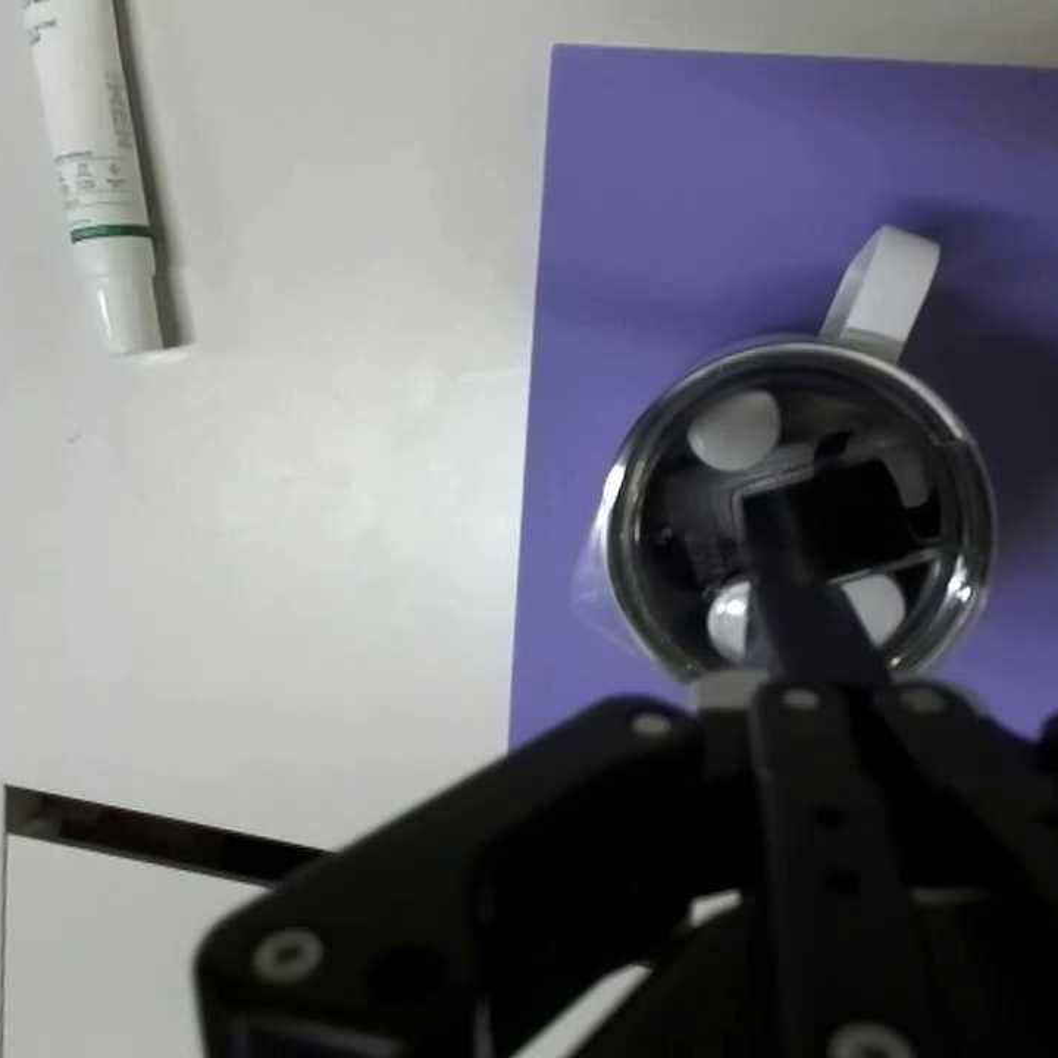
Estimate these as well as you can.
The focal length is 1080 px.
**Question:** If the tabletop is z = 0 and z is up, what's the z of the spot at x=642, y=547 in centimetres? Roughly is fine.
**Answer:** approx. 10 cm

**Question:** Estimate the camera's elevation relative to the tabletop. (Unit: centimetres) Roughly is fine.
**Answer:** approx. 34 cm

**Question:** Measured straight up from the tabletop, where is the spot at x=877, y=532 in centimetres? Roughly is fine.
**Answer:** approx. 10 cm

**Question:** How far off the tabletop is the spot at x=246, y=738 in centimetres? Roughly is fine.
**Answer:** approx. 0 cm

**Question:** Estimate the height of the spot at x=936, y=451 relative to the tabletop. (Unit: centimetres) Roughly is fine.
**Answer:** approx. 10 cm

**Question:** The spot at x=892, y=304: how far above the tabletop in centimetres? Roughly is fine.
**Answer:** approx. 9 cm

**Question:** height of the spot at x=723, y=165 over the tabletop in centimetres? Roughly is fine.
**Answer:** approx. 0 cm

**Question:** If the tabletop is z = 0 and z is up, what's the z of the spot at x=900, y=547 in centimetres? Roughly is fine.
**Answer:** approx. 10 cm

